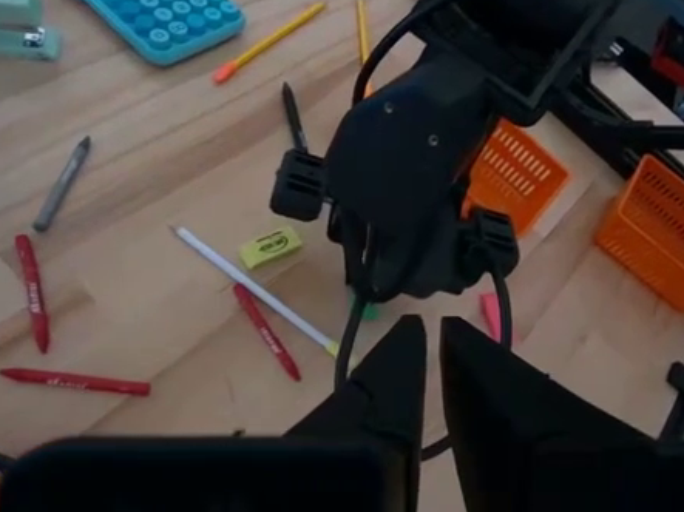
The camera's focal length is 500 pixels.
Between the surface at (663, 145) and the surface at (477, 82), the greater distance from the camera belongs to the surface at (663, 145).
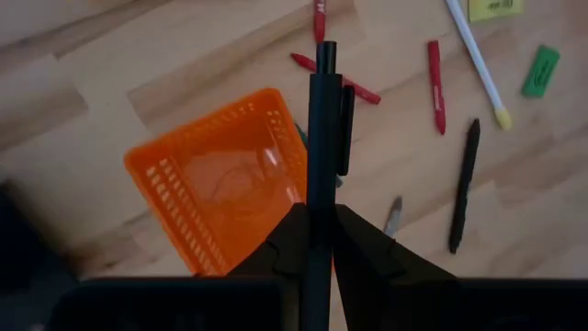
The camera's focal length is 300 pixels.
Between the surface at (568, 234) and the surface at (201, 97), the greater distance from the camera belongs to the surface at (568, 234).
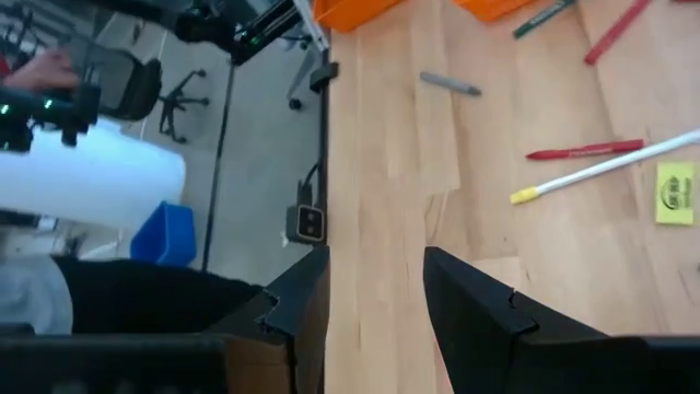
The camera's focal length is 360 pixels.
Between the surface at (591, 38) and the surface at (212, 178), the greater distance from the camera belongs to the surface at (212, 178).
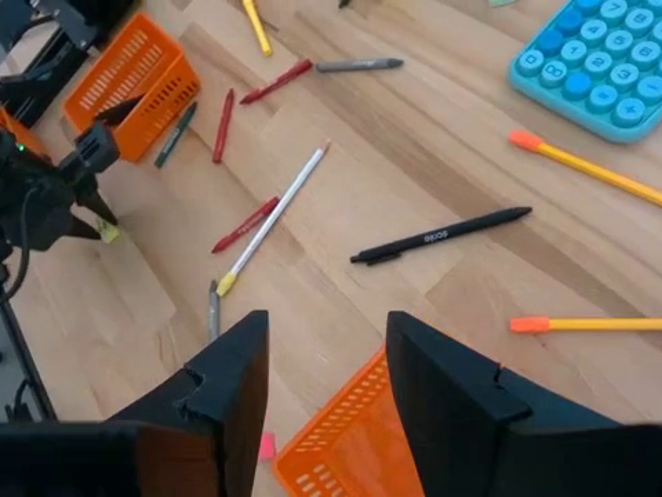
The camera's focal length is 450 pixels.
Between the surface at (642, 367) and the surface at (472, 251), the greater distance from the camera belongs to the surface at (472, 251).
